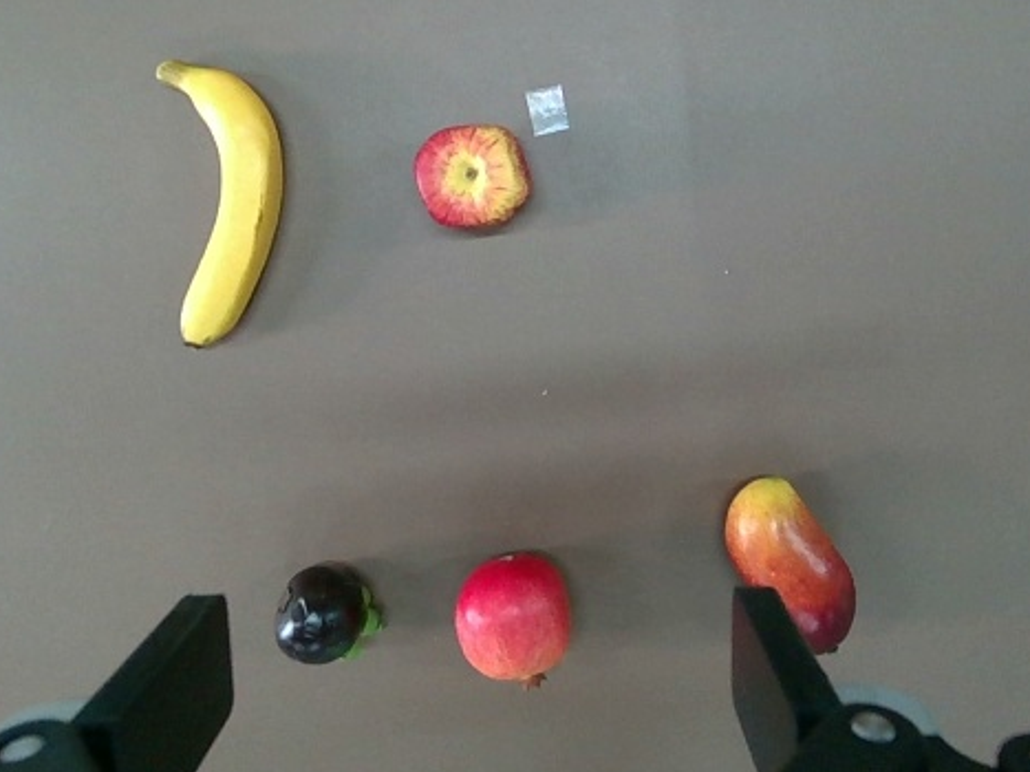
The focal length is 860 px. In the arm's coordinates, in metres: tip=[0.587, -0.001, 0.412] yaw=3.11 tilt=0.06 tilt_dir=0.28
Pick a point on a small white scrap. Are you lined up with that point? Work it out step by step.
Small white scrap: pixel (550, 109)
Where the gripper would land: (563, 313)
Offset right in the image: about -0.006 m
Offset up in the image: about 0.136 m
Image right, in the arm's axes = (cos(yaw), sin(yaw)) = (cos(3.11), sin(3.11)) = (-1.000, 0.032)
Image up, in the arm's axes = (-sin(yaw), cos(yaw)) = (-0.032, -1.000)
Move = offset right * image right + offset up * image up = -0.006 * (-1.000, 0.032) + 0.136 * (-0.032, -1.000) = (0.002, -0.136) m
New position = tip + move = (0.587, -0.001) + (0.002, -0.136) = (0.589, -0.137) m
Length of the move = sqrt(0.002^2 + (-0.136)^2) = 0.136 m
Lined up (within 0.02 m)? 0.136 >= 0.02, so no
